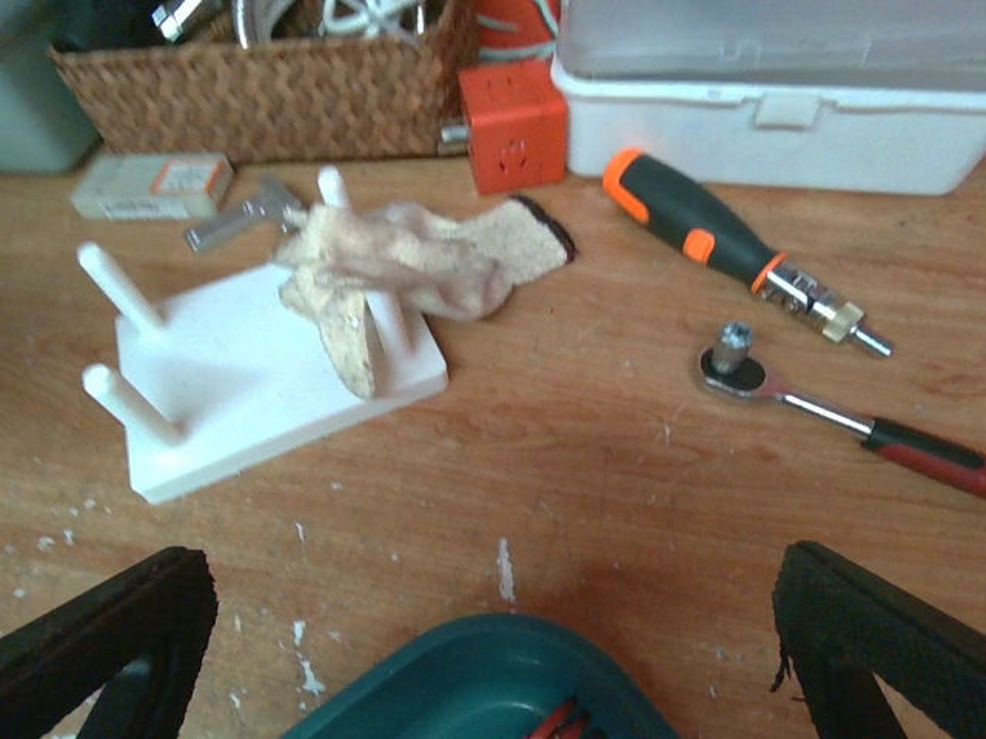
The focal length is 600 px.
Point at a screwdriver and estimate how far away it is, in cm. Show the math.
Pixel: (680, 211)
Edges: (608, 164), (892, 352)
Apparent span = √((892 - 608)² + (352 - 164)²) = 341 px
Actual span ≈ 18.6 cm
Distance from the camera = focal length × actual span / apparent span = 600 × 18.6 / 341 = 32.7 cm
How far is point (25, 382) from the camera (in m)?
0.34
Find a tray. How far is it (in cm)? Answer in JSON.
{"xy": [484, 676], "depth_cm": 21.7}
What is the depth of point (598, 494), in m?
0.28
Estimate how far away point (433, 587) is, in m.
0.26
